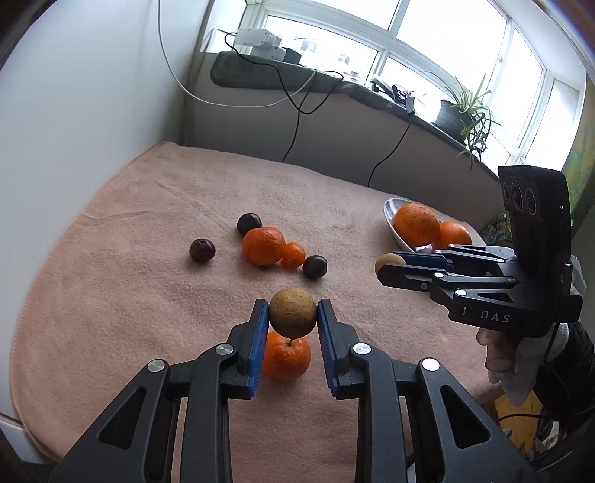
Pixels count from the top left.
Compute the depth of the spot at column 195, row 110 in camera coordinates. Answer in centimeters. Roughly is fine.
43 cm

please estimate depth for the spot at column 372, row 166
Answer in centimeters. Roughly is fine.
55 cm

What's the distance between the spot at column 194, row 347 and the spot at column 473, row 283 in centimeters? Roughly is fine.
19 cm

